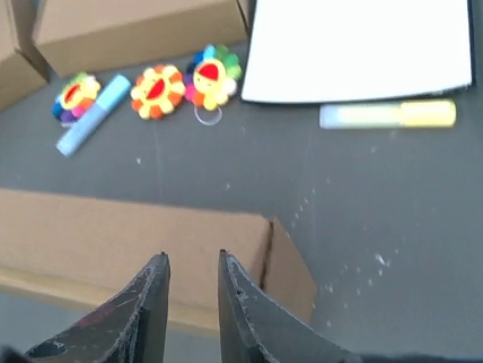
[request] For the yellow marker at column 438, row 113 to end up at the blue marker at column 117, row 88, does it shift right or left?
[reply] Left
[request] jaws right of the orange-and-yellow flower toy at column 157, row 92? (yes/no)
[reply] Yes
[request] Does 0.7 meters of forward motion undershoot the orange-and-yellow flower toy, in terms of where the gripper's fingertips end up? (yes/no)
[reply] No
